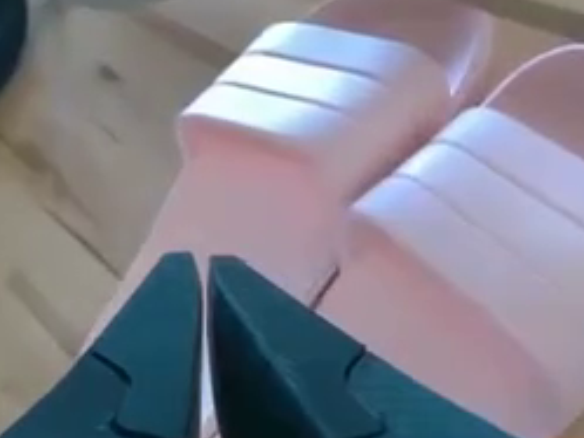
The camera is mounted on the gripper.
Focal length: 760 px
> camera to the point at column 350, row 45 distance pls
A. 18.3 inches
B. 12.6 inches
B. 12.6 inches
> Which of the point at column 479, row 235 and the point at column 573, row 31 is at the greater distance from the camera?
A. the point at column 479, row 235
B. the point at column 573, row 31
A. the point at column 479, row 235
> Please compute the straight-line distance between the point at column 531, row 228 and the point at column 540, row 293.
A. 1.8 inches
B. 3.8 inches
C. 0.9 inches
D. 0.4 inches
C. 0.9 inches
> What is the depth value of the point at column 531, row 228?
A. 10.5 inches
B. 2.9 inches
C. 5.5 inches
A. 10.5 inches
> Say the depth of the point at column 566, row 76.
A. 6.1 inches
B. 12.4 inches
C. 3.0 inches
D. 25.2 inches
B. 12.4 inches
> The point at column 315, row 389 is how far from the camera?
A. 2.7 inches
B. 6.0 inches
A. 2.7 inches
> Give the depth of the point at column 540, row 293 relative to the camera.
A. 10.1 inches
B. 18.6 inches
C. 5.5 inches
A. 10.1 inches
